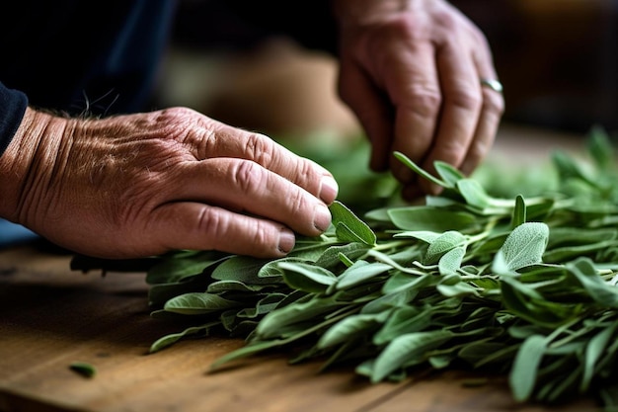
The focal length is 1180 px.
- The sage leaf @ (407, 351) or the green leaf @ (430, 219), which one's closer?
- Of the green leaf @ (430, 219) and the sage leaf @ (407, 351), the camera is closer to the sage leaf.
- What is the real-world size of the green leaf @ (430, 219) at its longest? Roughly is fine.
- At its longest, the green leaf @ (430, 219) measures roughly 5 cm.
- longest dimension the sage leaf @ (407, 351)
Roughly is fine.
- Judging from the image, the sage leaf @ (407, 351) is about 4 cm long.
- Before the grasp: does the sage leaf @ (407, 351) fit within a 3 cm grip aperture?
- Yes.
